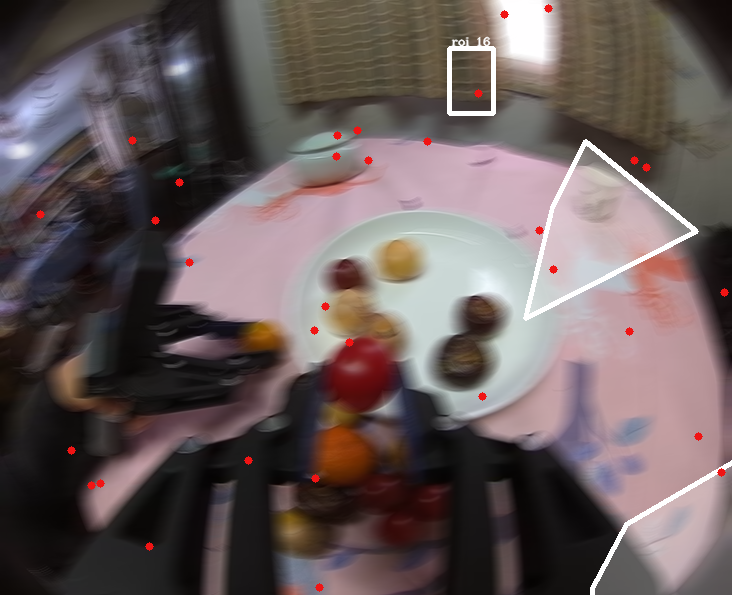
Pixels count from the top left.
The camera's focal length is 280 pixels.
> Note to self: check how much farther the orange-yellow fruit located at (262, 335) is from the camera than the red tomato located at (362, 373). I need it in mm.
Around 141 millimetres.
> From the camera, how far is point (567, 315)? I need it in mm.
Around 236 millimetres.
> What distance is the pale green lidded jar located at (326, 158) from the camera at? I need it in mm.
Around 470 millimetres.
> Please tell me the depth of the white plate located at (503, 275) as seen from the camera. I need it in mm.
Around 273 millimetres.
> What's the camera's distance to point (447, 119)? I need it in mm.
Around 888 millimetres.
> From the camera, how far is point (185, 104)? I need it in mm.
Around 1075 millimetres.
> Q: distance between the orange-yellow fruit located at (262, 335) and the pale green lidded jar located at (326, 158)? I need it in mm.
Around 370 millimetres.
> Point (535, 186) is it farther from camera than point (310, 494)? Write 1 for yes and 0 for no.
1
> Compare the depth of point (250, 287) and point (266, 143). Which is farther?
Point (266, 143).
